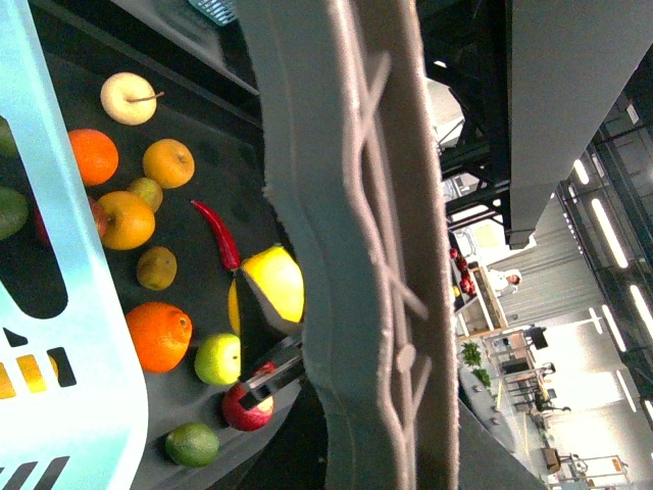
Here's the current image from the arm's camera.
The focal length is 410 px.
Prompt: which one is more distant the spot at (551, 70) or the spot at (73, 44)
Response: The spot at (73, 44)

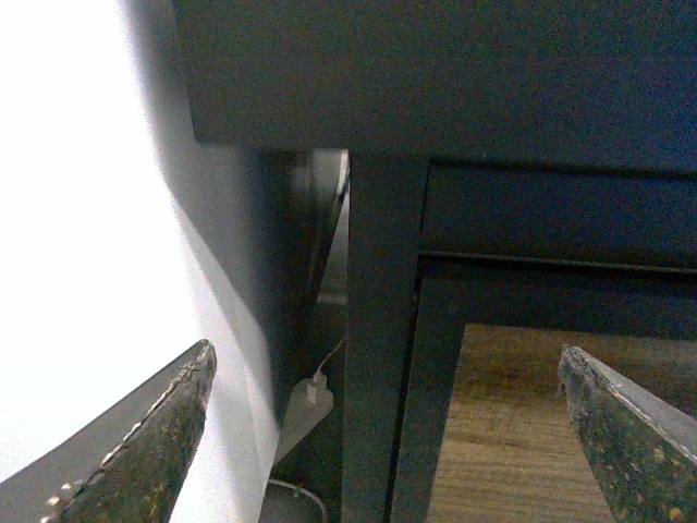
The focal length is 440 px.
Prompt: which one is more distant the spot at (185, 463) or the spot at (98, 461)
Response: The spot at (185, 463)

